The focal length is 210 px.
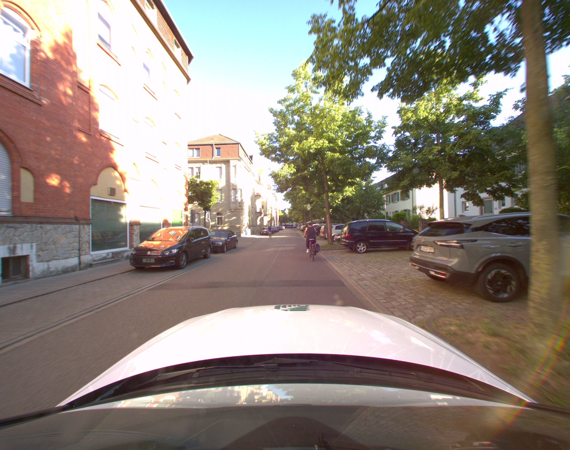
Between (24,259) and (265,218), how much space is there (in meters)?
58.3

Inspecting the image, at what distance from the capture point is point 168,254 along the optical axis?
301 inches

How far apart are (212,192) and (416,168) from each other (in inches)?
714

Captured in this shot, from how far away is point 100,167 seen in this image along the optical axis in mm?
8929

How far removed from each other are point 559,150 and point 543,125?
12.6 meters

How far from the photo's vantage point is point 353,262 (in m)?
8.44

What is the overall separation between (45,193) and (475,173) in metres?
18.1

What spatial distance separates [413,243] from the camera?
534 cm

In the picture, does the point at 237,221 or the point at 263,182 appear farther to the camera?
the point at 263,182

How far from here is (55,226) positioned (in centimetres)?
691

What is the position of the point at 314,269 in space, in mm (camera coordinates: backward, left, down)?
(-7551, -904, 1599)

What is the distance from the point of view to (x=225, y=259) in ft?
34.4

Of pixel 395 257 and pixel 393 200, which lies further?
pixel 393 200

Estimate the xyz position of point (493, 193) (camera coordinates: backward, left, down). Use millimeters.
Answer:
(-10813, -10379, -1519)

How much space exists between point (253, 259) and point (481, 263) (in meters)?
8.15

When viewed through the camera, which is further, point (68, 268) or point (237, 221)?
point (237, 221)

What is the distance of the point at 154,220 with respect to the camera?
38.3m

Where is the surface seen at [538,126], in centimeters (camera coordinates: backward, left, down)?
(-222, -260, -100)

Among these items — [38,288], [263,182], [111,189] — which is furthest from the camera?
[263,182]

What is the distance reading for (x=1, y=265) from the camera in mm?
5611

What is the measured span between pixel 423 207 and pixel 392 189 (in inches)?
581

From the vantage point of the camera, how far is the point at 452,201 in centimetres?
2133

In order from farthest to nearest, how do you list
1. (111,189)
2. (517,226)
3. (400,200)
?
(400,200), (111,189), (517,226)
